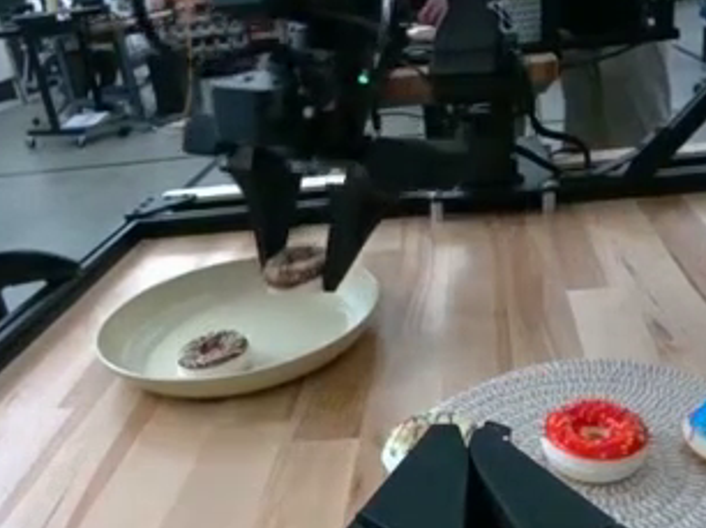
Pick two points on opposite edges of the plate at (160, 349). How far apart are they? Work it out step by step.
Physical size ≈ 19.5 cm
Edge pixels: (101, 361), (376, 292)
Apparent size = √((376 − 101)² + (361 − 292)²) = 284 px
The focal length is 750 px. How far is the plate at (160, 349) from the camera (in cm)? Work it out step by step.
Depth = focal length × physical size ÷ apparent size = 750 × 19.5 ÷ 284 = 51.5 cm
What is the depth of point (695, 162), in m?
0.765
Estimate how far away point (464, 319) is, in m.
0.545
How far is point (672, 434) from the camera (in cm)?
38.8
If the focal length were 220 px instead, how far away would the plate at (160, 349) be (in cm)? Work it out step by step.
Depth = focal length × physical size ÷ apparent size = 220 × 19.5 ÷ 284 = 15.1 cm
